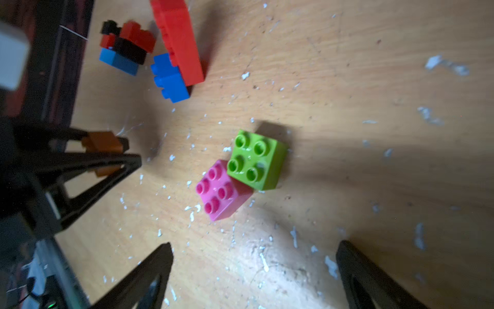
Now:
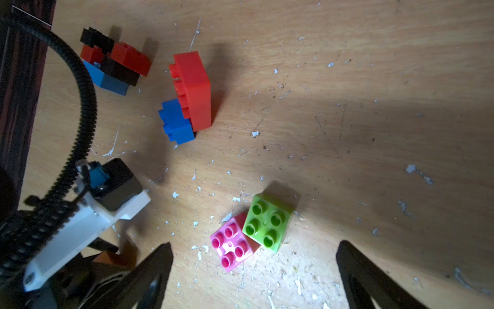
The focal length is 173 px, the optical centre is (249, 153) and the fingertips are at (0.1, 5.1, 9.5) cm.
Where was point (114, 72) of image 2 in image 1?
[123, 51]
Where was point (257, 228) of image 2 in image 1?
[242, 165]
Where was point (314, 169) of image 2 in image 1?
[308, 96]
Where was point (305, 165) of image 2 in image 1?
[298, 94]
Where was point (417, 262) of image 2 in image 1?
[451, 182]
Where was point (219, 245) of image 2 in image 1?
[203, 191]
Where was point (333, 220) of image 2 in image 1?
[332, 150]
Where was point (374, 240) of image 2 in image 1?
[388, 163]
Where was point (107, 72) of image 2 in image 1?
[117, 51]
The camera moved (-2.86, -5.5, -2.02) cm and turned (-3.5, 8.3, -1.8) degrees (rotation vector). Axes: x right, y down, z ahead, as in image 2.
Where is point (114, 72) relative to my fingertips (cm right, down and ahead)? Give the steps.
Match in image 1: (123, 51)
Lens distortion: small
Corrected for the turn = (123, 51) rotated by (3.5, -8.3, 1.8) degrees = (77, 16)
Shift in y = 16 - 72 = -56 px
Pixels from centre = 16 - 153 = -137 px
Depth = (focal length * move down - pixels from centre * move ahead) / shift = (173 * (-5.5) - (-137) * (-2.02)) / (-56) = (-951.5 - 276.74) / (-56) = -1228.24 / (-56) = 21.9 cm
Right of the camera ~ -17.1 cm
Down from the camera ~ -9.5 cm
From the fingertips = (right, down, depth) - fingertips = (-17.1, -9.5, 21.9) - (0.1, 5.1, 9.5) = (-17.2, -14.6, 12.4) cm
Between the fingers? no
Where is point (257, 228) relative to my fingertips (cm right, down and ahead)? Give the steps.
Match in image 1: (242, 165)
Lens distortion: small
Corrected for the turn = (242, 165) rotated by (3.5, -8.3, 1.8) degrees = (216, 154)
Shift in y = 154 - 228 = -74 px
Pixels from centre = 154 - 153 = 1 px
Depth = (focal length * move down - pixels from centre * move ahead) / shift = (173 * (-5.5) - 1 * (-2.02)) / (-74) = (-951.5 - (-2.02)) / (-74) = -949.48 / (-74) = 12.8 cm
Right of the camera ~ 0.6 cm
Down from the camera ~ 5.2 cm
From the fingertips = (right, down, depth) - fingertips = (0.6, 5.2, 12.8) - (0.1, 5.1, 9.5) = (0.5, 0.1, 3.3) cm
Between the fingers? no
